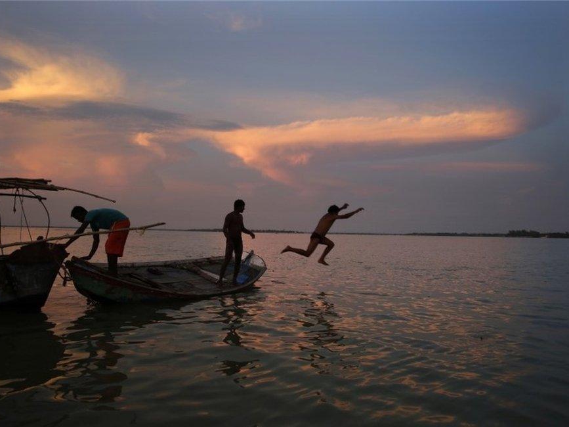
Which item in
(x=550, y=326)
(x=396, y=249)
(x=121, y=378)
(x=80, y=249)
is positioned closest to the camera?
(x=121, y=378)

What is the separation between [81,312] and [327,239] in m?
7.81

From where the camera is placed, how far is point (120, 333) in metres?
7.96

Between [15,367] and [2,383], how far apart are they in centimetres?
73

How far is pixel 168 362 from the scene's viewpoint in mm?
6217

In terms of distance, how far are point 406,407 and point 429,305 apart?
7.78 m

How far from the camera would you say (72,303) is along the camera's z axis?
36.6 feet

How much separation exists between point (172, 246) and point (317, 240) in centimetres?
3992

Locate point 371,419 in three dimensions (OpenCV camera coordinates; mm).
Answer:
(977, 2323, 4587)

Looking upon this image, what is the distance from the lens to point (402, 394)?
5.31 metres

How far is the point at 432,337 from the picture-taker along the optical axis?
27.3ft

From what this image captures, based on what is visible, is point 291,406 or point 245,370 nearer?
point 291,406

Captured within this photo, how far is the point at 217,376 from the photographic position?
18.7 feet

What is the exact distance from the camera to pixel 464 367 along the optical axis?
21.3 ft

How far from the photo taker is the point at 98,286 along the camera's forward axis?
1025cm

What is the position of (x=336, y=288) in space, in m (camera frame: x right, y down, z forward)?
(1.98, 2.85, 15.52)

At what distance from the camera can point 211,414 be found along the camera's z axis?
4.54m

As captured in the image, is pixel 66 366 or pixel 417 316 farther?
pixel 417 316

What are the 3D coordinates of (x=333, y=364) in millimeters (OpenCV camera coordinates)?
(780, 2401, 6446)

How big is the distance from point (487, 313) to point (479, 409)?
7.01 meters

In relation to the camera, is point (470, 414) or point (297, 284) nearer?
point (470, 414)

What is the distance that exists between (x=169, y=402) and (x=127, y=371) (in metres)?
1.34

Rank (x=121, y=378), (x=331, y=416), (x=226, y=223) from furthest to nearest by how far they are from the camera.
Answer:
1. (x=226, y=223)
2. (x=121, y=378)
3. (x=331, y=416)
